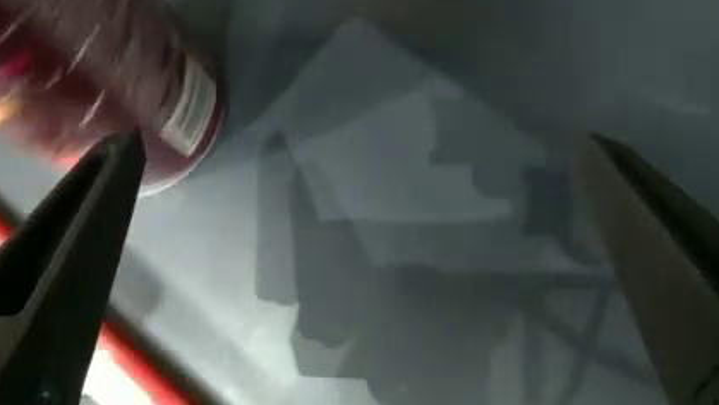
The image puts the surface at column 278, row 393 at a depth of 20 cm.
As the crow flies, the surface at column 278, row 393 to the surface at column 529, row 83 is 15 cm.
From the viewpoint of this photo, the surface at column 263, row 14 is 22 cm away.
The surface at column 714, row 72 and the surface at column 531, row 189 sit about 8 cm from each other.
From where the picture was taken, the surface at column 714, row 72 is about 22 cm away.
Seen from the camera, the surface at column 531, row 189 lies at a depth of 21 cm.
